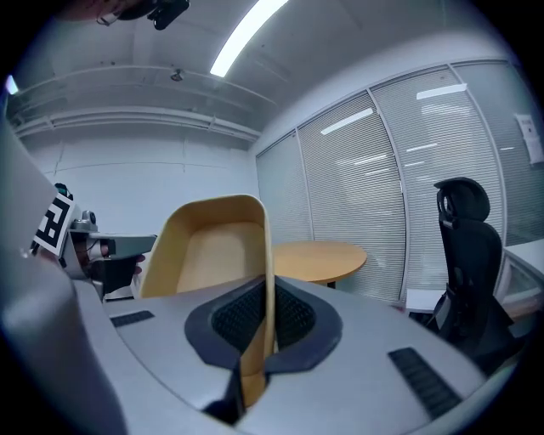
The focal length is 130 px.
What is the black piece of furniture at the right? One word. Chair
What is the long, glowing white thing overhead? A ceiling light
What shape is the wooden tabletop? The wooden tabletop is round.
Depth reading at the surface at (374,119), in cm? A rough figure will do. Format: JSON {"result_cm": 96}
